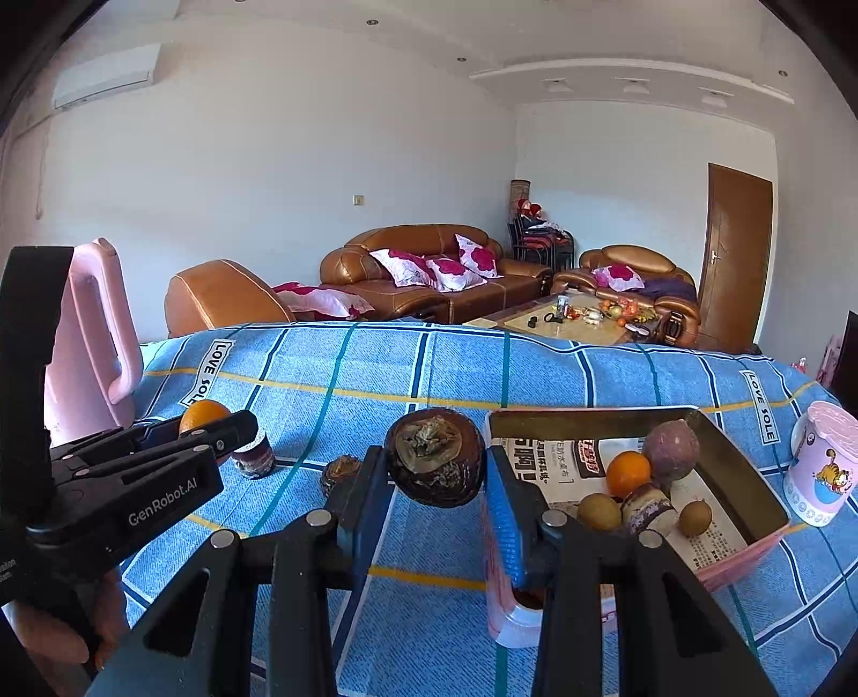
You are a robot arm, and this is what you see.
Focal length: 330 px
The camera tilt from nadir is 68 deg.
